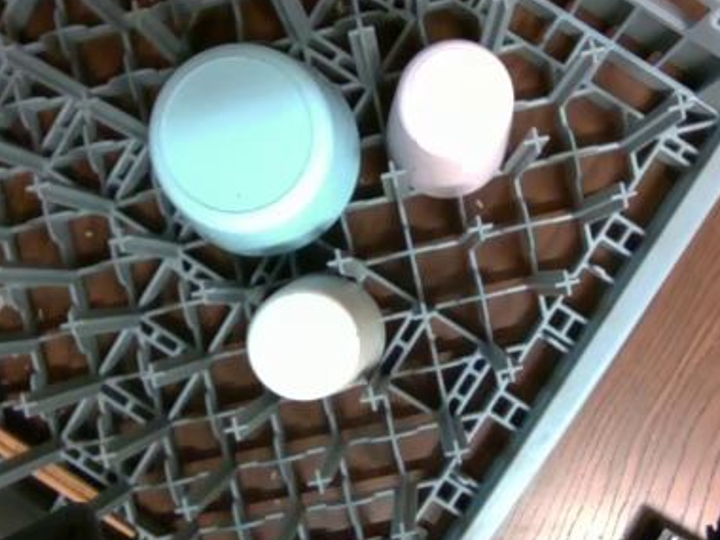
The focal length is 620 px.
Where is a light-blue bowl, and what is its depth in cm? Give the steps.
Location: (252, 124)
Edges: (177, 71), (331, 225)
Size in pixels = √((331 - 177)² + (225 - 71)²) = 218 px
True size ≈ 11.4 cm
Depth = focal length × true size / size in pixels = 620 × 11.4 / 218 = 32.4 cm
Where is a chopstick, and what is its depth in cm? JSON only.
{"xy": [4, 444], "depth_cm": 41.3}
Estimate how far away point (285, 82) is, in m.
0.315
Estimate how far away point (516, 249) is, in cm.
40.6
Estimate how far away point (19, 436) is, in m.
0.423
